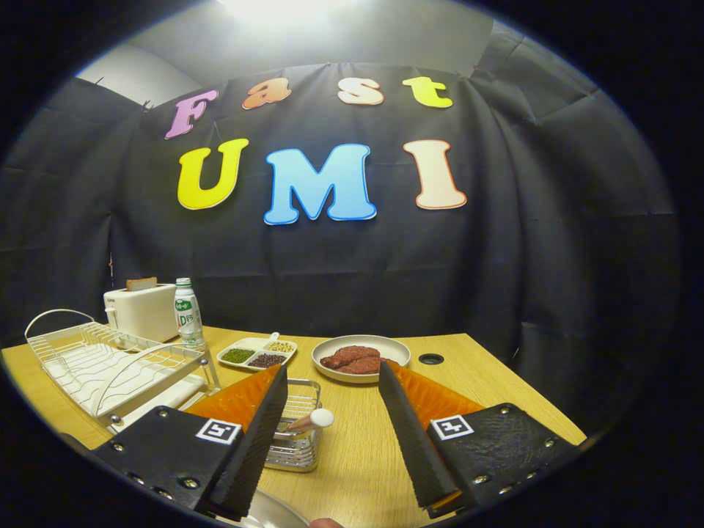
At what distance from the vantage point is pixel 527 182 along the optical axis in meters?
0.576

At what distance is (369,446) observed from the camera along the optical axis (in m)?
0.195

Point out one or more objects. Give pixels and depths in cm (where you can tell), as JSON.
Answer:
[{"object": "little wire basket", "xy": [299, 440]}, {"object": "dish rack", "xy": [108, 364]}, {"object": "divided snack tray", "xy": [254, 350], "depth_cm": 46.8}]

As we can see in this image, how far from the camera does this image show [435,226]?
0.685 metres

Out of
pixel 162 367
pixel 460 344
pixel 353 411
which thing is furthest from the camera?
pixel 460 344

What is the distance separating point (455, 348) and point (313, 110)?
976mm

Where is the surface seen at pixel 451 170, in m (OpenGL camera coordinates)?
(0.329, 0.351, -0.685)

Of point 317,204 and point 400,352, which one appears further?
point 317,204

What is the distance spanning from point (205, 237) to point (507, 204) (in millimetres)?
991

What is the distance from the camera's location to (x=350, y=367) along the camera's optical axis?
40.2 centimetres

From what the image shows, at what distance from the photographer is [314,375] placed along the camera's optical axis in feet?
1.304

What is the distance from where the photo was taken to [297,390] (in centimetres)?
33.3

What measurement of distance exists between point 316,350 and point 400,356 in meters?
0.178

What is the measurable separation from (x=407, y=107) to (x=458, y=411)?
0.992 meters

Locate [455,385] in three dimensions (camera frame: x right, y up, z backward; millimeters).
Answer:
(183, -234, -335)

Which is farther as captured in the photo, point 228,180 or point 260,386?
point 228,180

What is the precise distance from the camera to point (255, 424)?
7.0 cm

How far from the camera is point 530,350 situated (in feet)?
1.765
